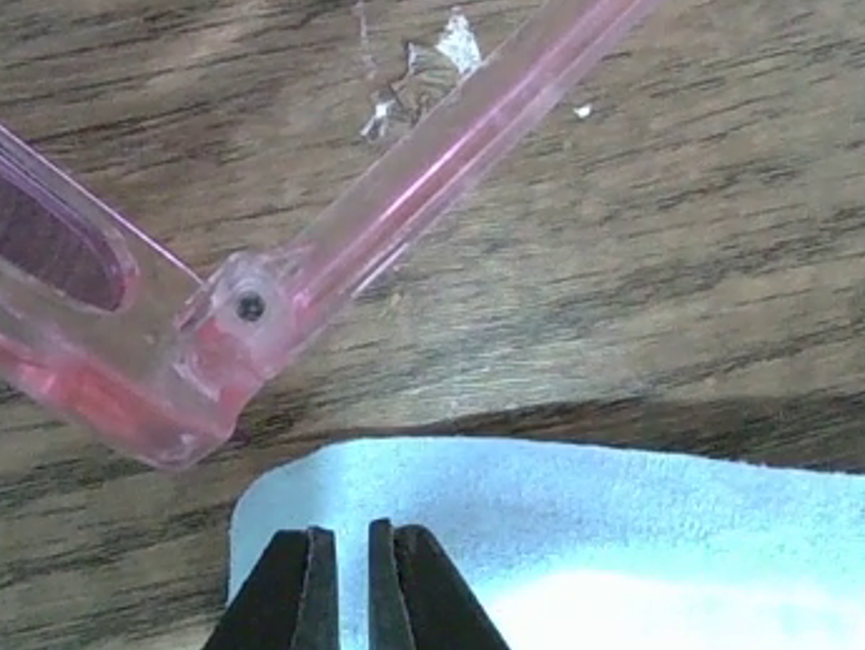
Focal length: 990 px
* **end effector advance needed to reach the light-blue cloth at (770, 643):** 0.6 in
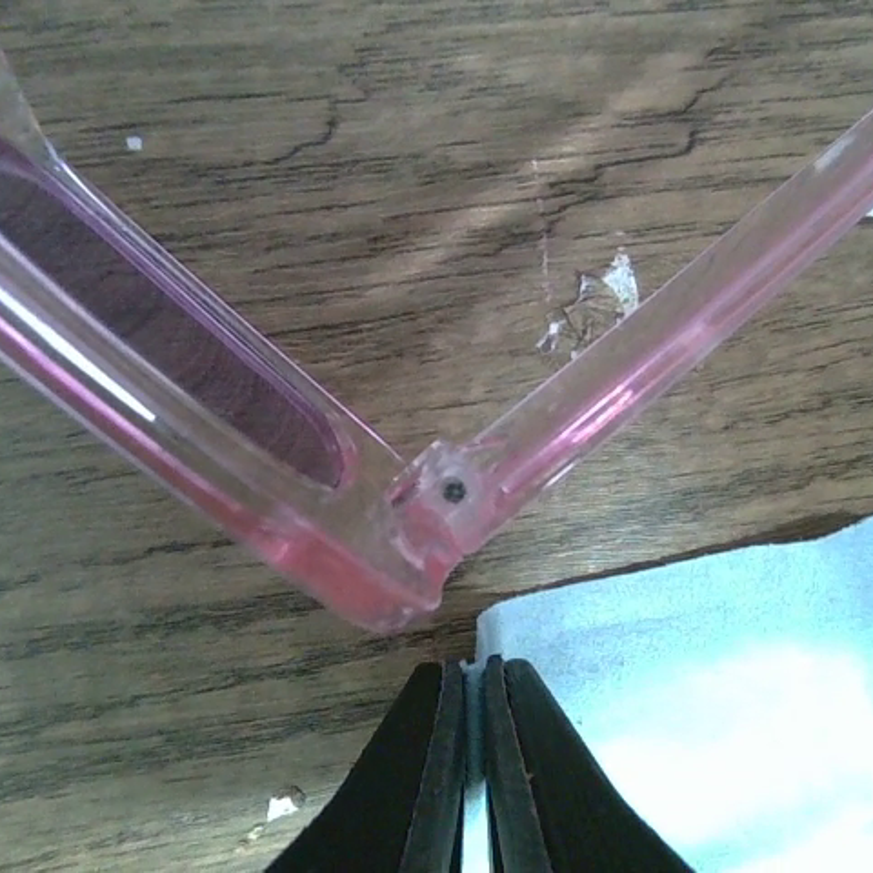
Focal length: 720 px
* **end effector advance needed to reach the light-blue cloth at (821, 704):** 0.4 in
